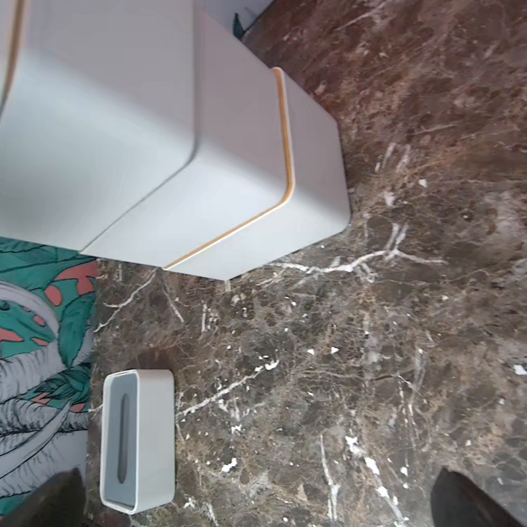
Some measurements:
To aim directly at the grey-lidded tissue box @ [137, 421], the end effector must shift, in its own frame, down.
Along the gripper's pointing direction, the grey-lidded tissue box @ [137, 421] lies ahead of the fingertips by 30.1 cm.
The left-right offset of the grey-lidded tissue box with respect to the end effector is 16.5 cm left.
